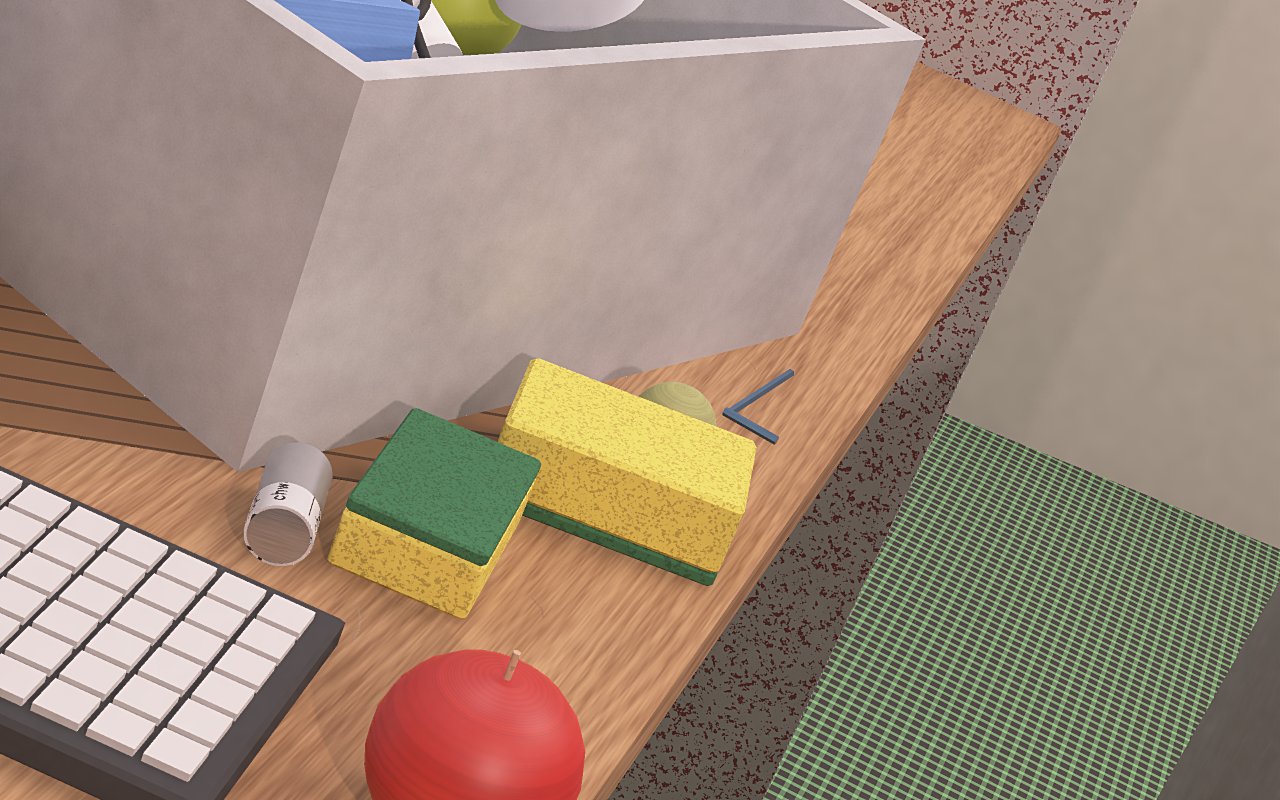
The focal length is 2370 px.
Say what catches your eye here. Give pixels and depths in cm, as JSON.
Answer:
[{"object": "sponge", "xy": [629, 471], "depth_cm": 95.7}, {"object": "battery", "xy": [288, 504], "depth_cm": 86.7}]

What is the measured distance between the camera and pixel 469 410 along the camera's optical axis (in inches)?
40.57

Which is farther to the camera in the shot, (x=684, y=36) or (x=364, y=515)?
(x=684, y=36)

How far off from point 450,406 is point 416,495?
0.128 m

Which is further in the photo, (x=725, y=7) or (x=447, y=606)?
(x=725, y=7)

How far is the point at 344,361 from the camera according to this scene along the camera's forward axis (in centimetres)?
93.8

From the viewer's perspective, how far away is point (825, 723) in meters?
2.754

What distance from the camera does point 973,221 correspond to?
1.495 meters

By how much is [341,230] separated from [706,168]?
234mm

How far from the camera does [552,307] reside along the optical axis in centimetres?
103.6

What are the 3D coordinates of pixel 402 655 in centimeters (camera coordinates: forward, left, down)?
(85.6, 8.6, 9.2)

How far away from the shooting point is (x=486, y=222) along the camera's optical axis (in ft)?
3.153

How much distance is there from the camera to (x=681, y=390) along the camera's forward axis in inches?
40.75

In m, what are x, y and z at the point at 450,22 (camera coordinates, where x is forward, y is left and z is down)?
(1.183, 0.094, -0.188)

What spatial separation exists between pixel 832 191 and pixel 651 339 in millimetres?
131

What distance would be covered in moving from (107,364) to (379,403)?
0.111m

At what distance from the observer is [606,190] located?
1.018m

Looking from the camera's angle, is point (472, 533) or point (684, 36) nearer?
point (472, 533)
